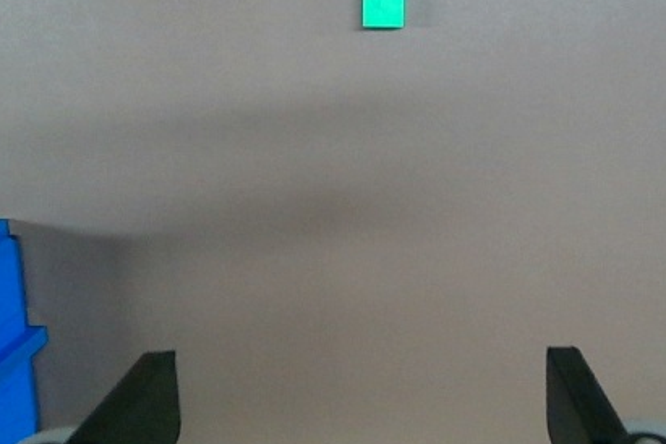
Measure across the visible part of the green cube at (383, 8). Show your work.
True span: about 3.6 cm
Opposite edges: (363, 8), (404, 8)
Span in pixels = 404 - 363 = 41 px
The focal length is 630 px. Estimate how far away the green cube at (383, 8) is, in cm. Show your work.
Distance from the camera = focal length * true span / span in pixels = 630 * 3.6 / 41 = 55.3 cm
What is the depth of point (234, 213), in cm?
61.8
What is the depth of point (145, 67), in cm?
59.2
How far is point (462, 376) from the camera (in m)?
0.645
